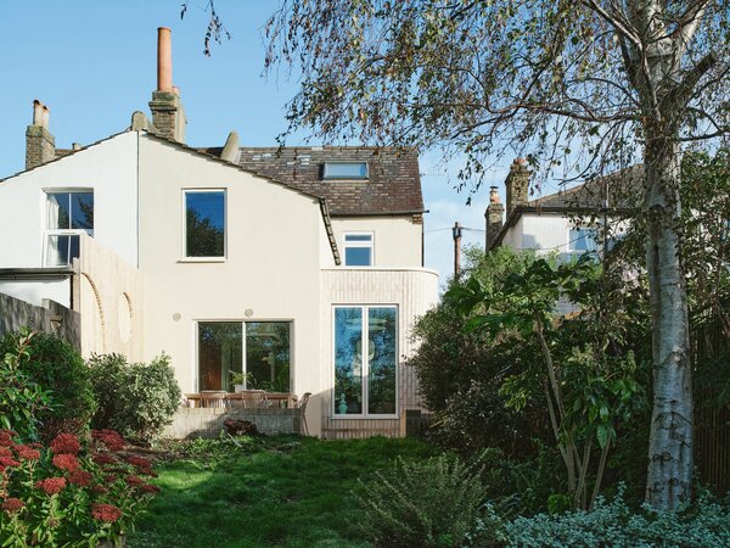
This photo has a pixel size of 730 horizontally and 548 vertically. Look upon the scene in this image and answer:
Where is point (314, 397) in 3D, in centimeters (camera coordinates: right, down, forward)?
(-114, 278, 1991)

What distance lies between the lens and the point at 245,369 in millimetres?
19797

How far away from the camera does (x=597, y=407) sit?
26.0ft

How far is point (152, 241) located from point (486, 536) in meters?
13.8

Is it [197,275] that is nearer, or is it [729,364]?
[729,364]

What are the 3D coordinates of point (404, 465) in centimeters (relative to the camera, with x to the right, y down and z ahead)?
(38, 184, 852)

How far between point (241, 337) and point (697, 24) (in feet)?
45.5

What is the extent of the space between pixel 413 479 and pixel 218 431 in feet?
32.1

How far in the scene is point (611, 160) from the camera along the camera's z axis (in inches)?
301

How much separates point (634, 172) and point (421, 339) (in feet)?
35.3

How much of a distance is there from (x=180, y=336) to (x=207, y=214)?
2.80 meters

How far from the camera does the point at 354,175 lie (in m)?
26.3

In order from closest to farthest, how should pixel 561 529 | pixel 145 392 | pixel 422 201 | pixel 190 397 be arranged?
pixel 561 529 → pixel 145 392 → pixel 190 397 → pixel 422 201

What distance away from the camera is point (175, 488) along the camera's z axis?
1155 cm

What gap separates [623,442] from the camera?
9.18 m

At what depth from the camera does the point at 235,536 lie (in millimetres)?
9477

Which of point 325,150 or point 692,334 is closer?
point 692,334

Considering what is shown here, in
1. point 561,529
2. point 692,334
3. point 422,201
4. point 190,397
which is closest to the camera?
point 561,529

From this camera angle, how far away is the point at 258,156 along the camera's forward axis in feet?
93.4

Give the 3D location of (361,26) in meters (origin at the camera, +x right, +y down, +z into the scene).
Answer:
(-0.02, -2.00, 7.14)

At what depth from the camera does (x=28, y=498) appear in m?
6.41

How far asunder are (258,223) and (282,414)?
4.43 m

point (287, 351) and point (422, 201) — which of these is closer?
point (287, 351)
